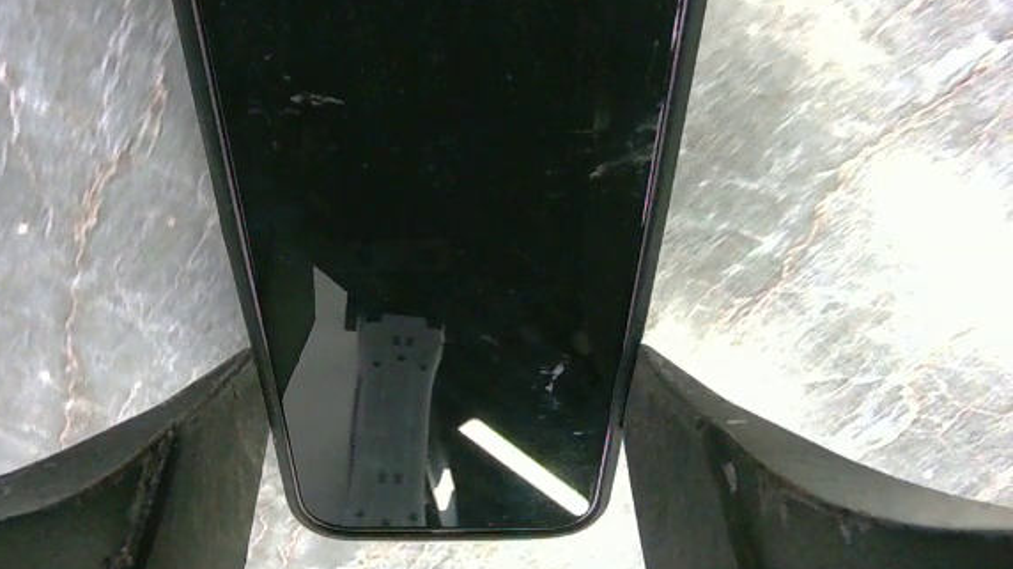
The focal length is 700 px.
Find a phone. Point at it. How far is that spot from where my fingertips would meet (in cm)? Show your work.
Where the fingertips would meet: pixel (448, 364), depth ≈ 14.9 cm
Phone: pixel (440, 43), depth ≈ 10.1 cm
Forward = object depth − fingertip depth = 10.1 − 14.9 = -4.8 cm
Right of the fingertips ≈ -0.1 cm
Down from the fingertips ≈ -5.3 cm
Total distance = √(forward² + right² + down²) = √((-4.8)² + (-0.1)² + (-5.3)²) = 7.2 cm
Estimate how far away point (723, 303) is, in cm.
14.3
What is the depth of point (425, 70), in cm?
10.3
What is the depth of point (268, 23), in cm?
10.0
